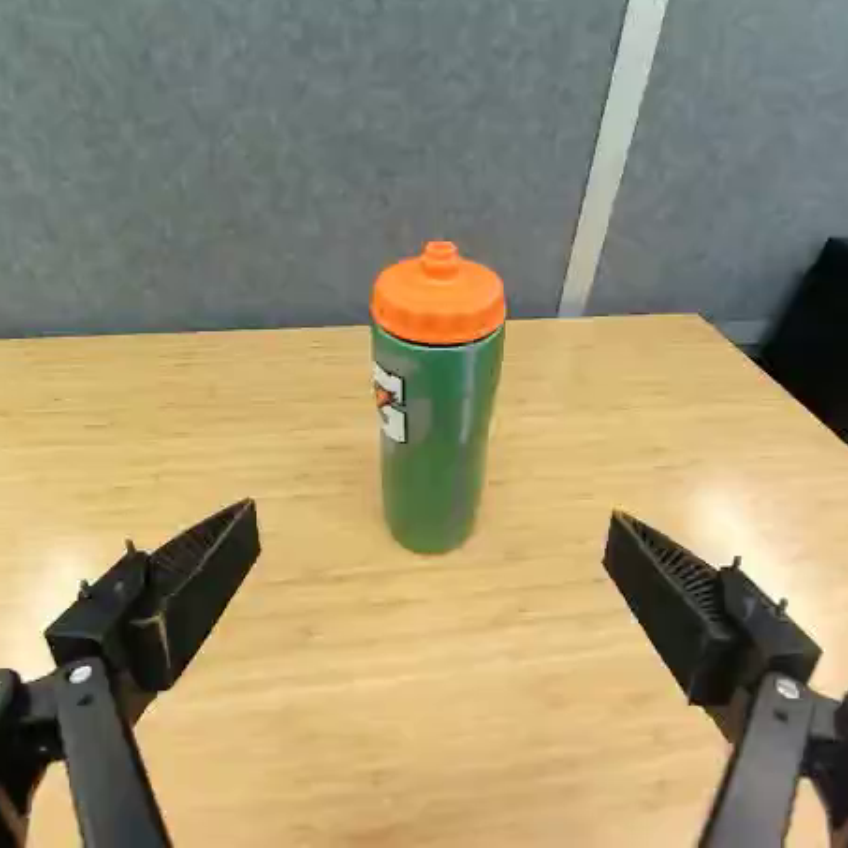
**Give your best guess for how wide the green bottle is.
[a] 0.098 meters [b] 0.066 meters**
b

